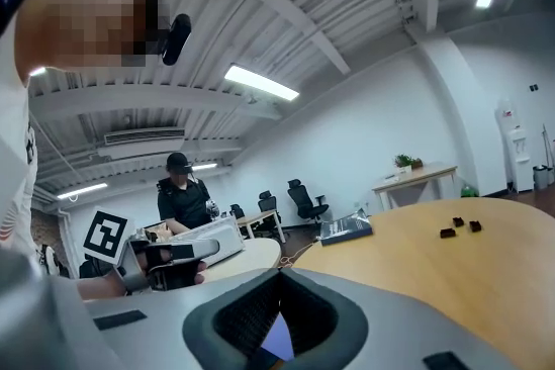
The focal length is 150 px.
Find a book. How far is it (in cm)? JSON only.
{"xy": [354, 226], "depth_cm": 70.7}
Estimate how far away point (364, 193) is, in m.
2.683
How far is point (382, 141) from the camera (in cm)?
226.1
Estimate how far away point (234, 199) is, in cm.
559.1
